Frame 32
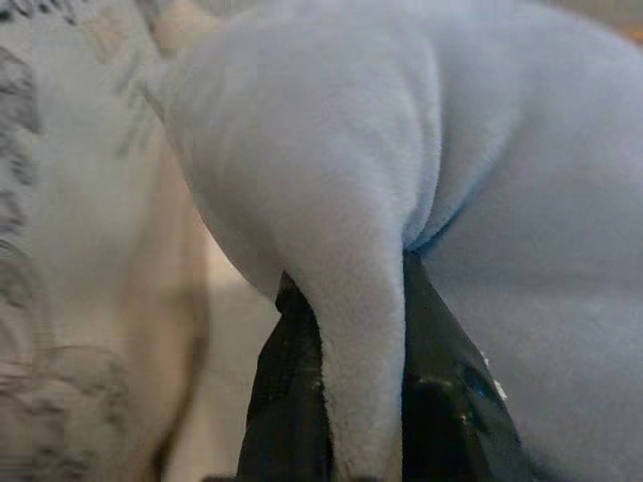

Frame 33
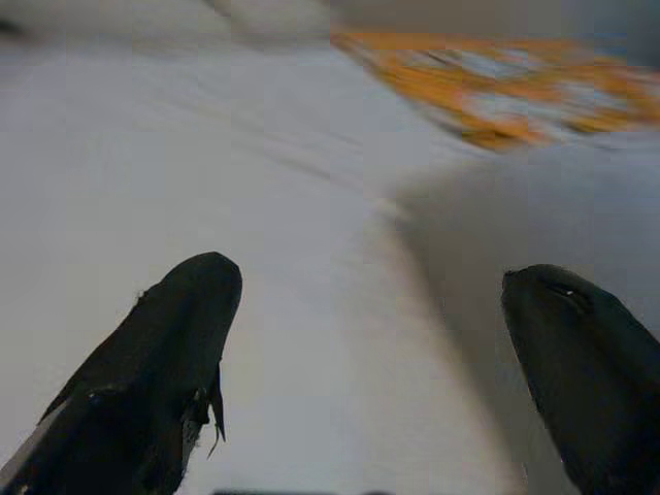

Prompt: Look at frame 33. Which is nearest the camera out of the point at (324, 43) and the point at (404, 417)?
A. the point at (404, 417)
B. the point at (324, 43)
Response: A.

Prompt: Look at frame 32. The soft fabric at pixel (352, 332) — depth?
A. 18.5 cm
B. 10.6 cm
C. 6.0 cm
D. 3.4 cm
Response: C.

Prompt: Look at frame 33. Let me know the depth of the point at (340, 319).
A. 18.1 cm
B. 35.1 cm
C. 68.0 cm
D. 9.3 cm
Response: B.

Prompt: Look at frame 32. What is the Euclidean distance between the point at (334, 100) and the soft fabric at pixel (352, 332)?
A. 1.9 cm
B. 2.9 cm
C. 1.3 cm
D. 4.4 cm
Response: D.

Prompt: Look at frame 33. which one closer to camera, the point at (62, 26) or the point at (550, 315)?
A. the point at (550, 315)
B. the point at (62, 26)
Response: A.

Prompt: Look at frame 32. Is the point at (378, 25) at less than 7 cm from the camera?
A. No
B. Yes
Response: A.

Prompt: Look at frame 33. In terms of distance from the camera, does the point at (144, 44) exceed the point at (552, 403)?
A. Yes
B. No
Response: A.

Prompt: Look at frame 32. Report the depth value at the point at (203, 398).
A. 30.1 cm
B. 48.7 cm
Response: A.

